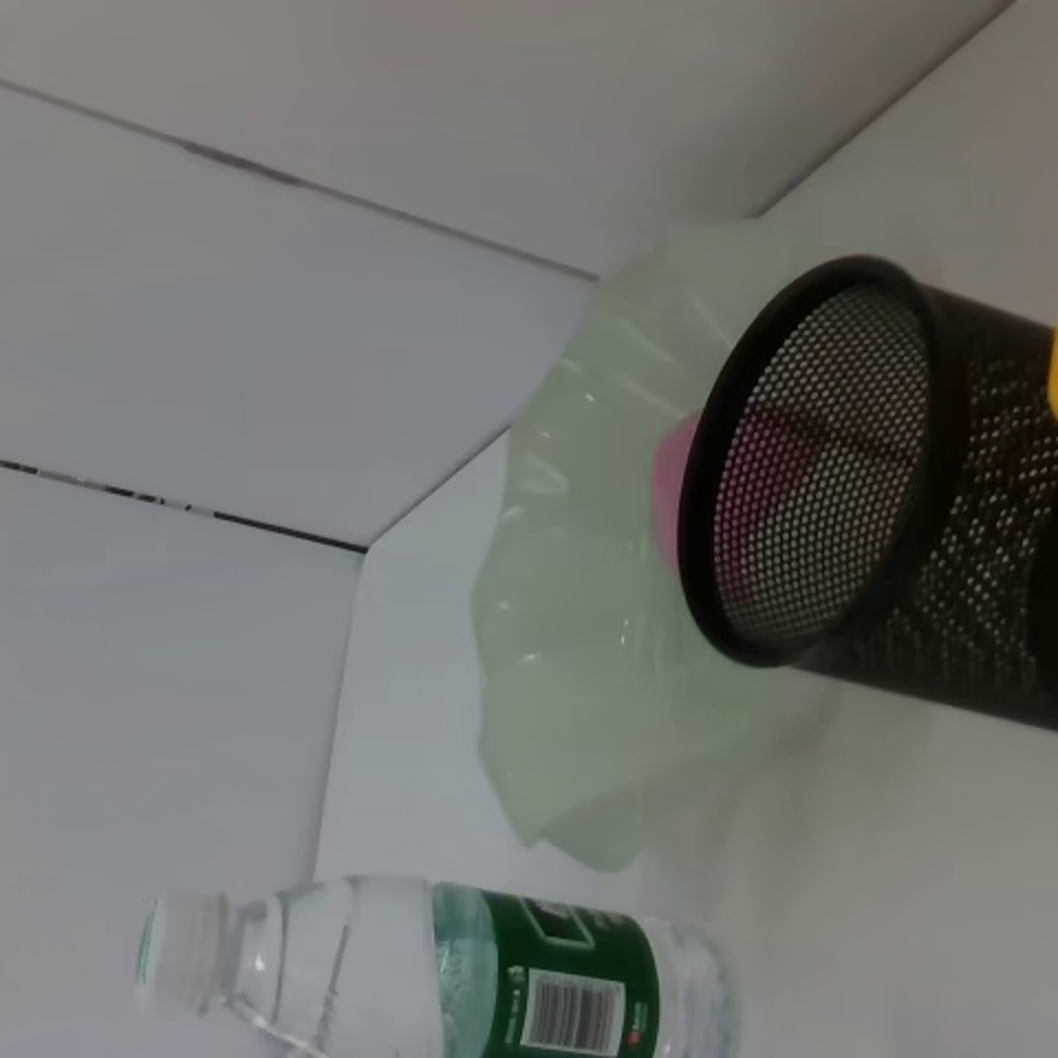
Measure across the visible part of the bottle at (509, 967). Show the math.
True size ≈ 17.6 cm
Endpoints: (139, 967), (719, 967)
Size in the image = 719 - 139 = 580 px
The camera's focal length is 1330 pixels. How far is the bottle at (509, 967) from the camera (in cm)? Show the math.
Depth = focal length × true size / size in the image = 1330 × 17.6 / 580 = 40.4 cm
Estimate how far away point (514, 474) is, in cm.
53.2
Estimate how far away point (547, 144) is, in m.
0.486
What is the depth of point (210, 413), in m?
0.750
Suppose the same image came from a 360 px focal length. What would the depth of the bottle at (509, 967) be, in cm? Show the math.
Depth = focal length × true size / size in the image = 360 × 17.6 / 580 = 10.9 cm
